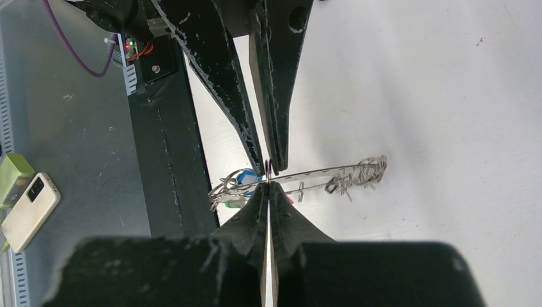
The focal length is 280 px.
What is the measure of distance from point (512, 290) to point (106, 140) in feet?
2.130

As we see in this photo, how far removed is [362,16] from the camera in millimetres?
387

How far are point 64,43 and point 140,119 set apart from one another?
10.22 inches

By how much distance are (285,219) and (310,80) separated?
342mm

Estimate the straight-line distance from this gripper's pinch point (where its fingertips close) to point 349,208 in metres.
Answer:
0.253

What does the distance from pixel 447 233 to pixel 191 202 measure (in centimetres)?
36.5

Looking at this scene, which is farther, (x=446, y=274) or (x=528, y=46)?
(x=528, y=46)

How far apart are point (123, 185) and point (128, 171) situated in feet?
0.091

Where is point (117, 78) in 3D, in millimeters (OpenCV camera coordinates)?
(-296, -149, 526)

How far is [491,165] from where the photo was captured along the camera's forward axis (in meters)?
0.325

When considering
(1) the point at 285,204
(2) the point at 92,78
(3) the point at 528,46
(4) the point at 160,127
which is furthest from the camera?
(2) the point at 92,78

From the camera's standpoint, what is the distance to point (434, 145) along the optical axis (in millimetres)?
346

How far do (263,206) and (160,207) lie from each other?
413mm

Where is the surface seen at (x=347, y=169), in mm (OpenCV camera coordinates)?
(104, 19, 377)

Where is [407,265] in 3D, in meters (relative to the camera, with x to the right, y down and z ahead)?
(0.015, 0.012, 0.031)

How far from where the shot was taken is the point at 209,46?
9.9 centimetres

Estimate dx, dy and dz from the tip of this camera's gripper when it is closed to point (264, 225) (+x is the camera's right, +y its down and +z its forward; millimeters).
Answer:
(-1, 5, -59)

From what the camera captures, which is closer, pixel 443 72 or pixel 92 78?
pixel 443 72

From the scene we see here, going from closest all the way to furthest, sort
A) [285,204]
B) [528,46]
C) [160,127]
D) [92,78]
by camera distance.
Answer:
[285,204] → [528,46] → [160,127] → [92,78]

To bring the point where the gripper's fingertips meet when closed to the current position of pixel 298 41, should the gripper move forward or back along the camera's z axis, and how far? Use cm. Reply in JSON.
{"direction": "back", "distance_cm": 4.4}

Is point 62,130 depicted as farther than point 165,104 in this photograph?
Yes

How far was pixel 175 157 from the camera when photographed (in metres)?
0.468

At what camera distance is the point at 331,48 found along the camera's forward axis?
39.7cm

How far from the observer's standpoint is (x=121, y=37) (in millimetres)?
525

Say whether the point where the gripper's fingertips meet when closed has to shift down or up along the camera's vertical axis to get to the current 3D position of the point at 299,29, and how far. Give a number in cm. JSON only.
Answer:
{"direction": "up", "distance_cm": 6.5}

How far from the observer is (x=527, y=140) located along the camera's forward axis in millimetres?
316

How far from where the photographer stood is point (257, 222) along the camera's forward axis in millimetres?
90
